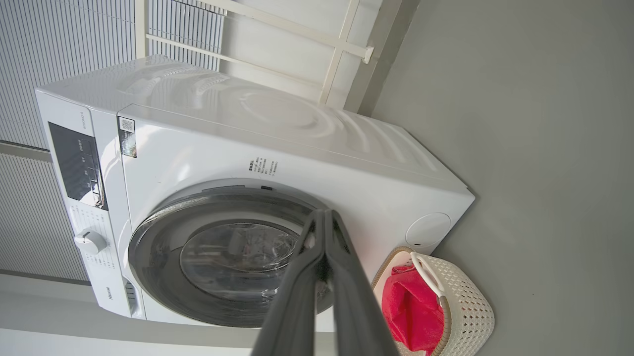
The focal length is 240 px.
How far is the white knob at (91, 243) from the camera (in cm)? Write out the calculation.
Physical size ~ 5.1 cm
Edges: (81, 231), (98, 251)
Size in pixels = sqrt((98 - 81)**2 + (251 - 231)**2) = 26 px
Distance = focal length * physical size / size in pixels = 240 * 5.1 / 26 = 47.1 cm
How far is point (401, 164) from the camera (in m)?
0.52
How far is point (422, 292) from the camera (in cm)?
51.0
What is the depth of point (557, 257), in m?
0.39
